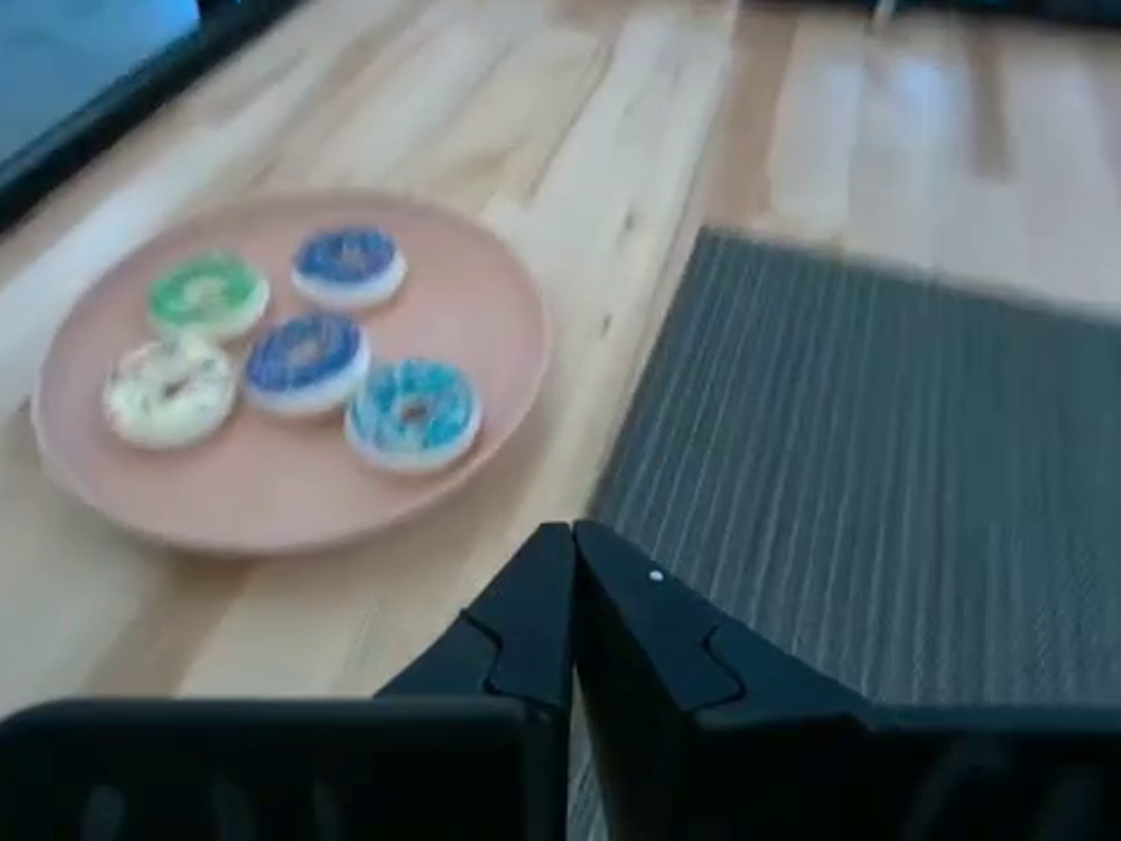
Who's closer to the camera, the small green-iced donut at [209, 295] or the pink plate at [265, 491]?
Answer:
The pink plate
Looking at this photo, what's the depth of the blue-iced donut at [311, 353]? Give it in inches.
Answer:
11.2 inches
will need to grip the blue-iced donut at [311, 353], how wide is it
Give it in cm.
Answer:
4.6 centimetres
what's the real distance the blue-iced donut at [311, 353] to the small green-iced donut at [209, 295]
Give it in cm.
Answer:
6.4 centimetres
